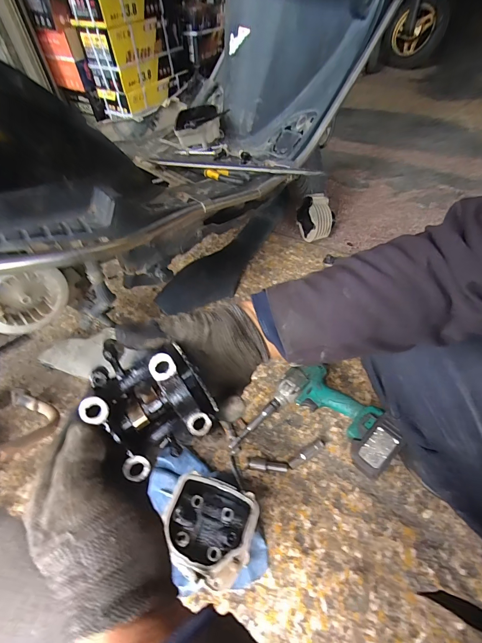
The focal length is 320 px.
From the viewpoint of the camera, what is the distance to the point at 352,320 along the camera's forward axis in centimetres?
28.5

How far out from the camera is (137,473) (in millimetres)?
230

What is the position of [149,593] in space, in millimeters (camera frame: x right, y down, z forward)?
(-50, 149, 173)

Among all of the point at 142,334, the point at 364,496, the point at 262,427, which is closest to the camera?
the point at 142,334

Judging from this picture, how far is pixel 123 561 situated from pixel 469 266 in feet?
1.003

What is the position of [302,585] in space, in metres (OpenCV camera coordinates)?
(0.095, 0.406, 0.489)

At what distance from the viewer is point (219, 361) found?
285mm

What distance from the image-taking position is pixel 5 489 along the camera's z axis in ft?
1.948

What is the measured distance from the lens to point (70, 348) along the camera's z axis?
0.700 metres

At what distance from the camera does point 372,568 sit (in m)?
0.501

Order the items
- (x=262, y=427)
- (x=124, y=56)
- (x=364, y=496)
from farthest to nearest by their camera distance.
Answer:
1. (x=124, y=56)
2. (x=262, y=427)
3. (x=364, y=496)

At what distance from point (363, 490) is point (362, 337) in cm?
42.0

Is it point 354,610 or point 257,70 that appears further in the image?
point 257,70

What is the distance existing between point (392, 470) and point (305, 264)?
0.594 meters

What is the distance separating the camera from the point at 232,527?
1.616 ft

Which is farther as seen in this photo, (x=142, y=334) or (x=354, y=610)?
(x=354, y=610)

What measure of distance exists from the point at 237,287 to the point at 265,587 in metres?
0.665

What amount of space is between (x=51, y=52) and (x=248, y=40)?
118.7 centimetres

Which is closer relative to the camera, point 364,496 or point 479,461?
point 479,461

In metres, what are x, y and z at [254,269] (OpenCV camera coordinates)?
(0.042, -0.159, 0.969)

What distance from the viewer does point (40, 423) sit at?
2.199 feet

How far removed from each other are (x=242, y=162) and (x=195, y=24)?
4.378 feet

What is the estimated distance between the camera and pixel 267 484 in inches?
22.90
